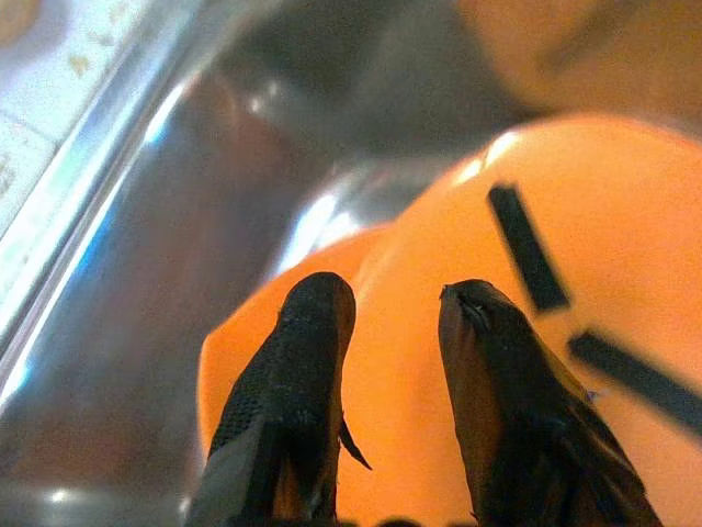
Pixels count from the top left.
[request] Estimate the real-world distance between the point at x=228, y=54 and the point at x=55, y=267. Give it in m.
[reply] 0.182m
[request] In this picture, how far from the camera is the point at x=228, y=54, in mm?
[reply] 278mm
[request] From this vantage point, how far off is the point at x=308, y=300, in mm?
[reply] 84mm
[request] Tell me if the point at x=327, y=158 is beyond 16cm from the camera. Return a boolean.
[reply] true
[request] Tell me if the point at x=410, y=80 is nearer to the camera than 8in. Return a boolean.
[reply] false
